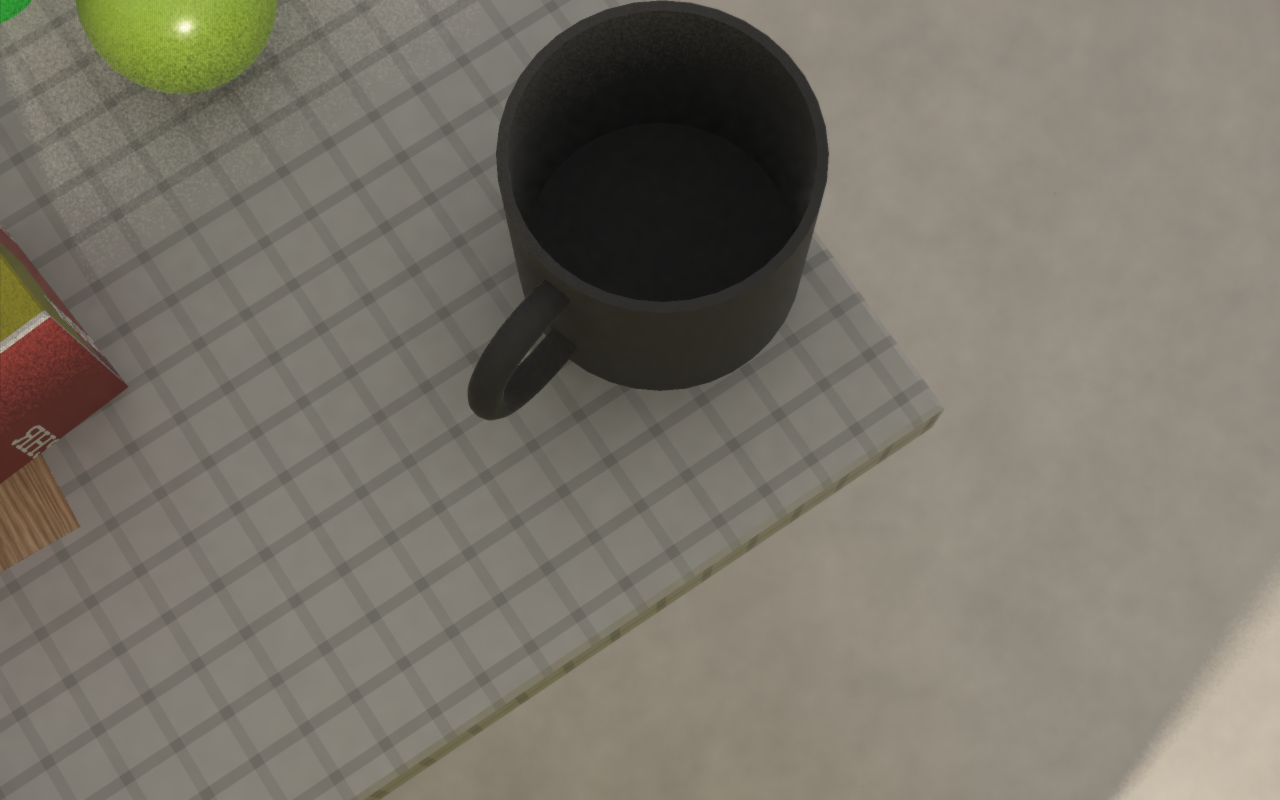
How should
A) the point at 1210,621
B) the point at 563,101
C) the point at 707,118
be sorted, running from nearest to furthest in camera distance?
the point at 563,101, the point at 707,118, the point at 1210,621

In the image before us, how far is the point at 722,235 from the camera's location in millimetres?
565

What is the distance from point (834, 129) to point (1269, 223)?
322 mm

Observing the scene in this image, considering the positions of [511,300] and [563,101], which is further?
[511,300]

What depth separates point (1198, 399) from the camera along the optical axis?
129.6cm

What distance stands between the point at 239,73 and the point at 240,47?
16mm

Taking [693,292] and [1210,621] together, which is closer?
[693,292]

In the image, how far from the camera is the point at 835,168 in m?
1.34

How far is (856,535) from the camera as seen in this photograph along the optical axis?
127.3 centimetres

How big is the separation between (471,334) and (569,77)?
3.52 inches

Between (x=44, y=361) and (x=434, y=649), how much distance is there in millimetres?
138

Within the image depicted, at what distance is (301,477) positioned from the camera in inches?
21.72

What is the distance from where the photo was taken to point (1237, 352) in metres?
1.30

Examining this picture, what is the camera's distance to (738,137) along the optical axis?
565mm

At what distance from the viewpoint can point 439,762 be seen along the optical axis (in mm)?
1237

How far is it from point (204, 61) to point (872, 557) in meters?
0.81

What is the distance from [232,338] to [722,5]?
0.87 m

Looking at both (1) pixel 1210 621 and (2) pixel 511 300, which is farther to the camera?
(1) pixel 1210 621

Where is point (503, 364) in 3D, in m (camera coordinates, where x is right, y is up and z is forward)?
(-0.036, 0.009, 0.489)

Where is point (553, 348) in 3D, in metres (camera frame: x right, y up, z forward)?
(-0.025, 0.015, 0.535)

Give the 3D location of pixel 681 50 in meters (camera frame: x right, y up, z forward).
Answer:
(0.012, 0.099, 0.521)

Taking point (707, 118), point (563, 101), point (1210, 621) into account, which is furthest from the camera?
point (1210, 621)

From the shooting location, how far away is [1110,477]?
128.2 centimetres
